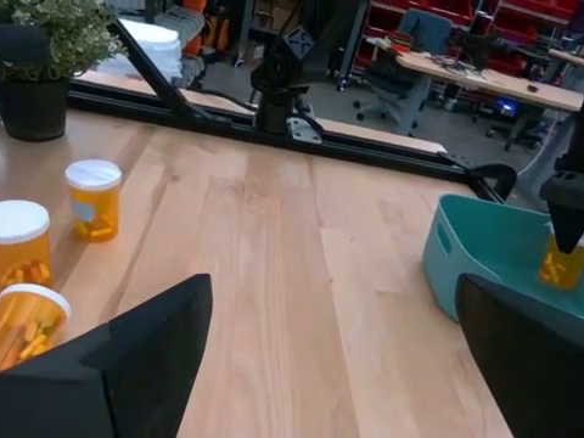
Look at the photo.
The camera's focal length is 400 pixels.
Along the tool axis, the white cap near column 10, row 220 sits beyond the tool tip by 16 centimeters.
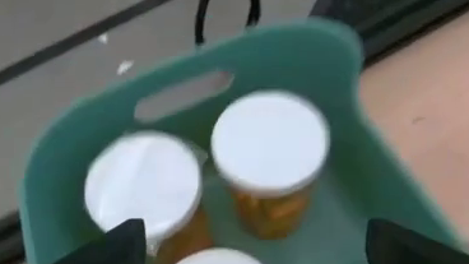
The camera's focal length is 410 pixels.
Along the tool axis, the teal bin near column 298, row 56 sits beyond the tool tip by 9 centimeters.
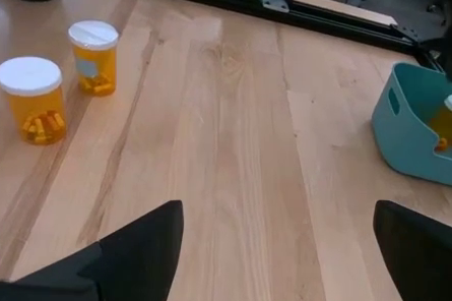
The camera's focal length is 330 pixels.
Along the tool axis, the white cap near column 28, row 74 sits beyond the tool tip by 17 centimeters.
